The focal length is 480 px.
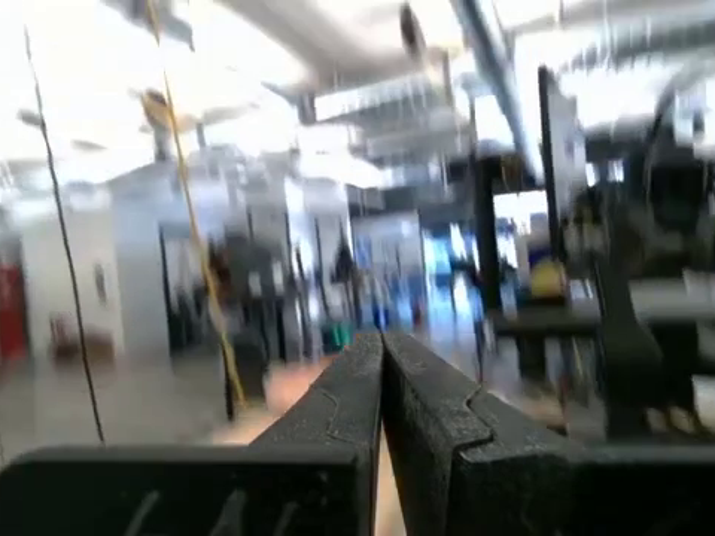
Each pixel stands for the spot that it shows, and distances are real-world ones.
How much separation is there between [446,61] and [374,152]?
1096 millimetres

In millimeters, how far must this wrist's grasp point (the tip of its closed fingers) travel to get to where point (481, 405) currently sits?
43

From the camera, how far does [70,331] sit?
4.626m

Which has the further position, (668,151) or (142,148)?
(142,148)

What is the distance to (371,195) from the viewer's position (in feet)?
15.484

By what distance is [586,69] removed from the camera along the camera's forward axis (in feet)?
12.004

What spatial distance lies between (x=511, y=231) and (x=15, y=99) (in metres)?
4.292

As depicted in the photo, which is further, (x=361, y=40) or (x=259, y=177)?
(x=259, y=177)

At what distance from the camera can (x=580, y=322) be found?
40.86 inches

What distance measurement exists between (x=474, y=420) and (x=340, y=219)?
184.18 inches

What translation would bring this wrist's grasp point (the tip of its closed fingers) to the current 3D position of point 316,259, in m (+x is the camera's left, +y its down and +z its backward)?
(0.407, -0.098, -4.548)

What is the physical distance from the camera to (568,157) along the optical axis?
1.061 m

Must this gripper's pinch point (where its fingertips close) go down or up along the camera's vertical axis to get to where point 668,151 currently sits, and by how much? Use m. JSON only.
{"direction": "up", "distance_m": 0.125}

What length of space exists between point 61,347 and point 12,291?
71.2cm

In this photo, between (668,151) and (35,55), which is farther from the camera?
(35,55)

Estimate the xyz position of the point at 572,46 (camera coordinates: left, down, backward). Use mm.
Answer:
(-1581, -1630, -3615)

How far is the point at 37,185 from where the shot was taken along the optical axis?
4.658 metres

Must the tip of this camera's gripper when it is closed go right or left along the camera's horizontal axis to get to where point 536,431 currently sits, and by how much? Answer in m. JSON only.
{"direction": "right", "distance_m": 0.018}

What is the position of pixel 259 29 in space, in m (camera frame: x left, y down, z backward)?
(0.734, -1.790, -3.580)

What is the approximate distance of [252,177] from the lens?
4635mm

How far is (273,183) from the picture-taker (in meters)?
4.665

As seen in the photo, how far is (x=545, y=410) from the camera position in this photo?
0.849 meters

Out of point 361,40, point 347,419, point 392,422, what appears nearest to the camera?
point 347,419

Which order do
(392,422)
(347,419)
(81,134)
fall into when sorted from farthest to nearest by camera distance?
(81,134), (392,422), (347,419)

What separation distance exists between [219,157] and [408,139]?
6.024 ft

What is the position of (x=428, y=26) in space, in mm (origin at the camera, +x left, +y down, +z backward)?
(-527, -1822, -3655)

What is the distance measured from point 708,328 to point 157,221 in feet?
15.849
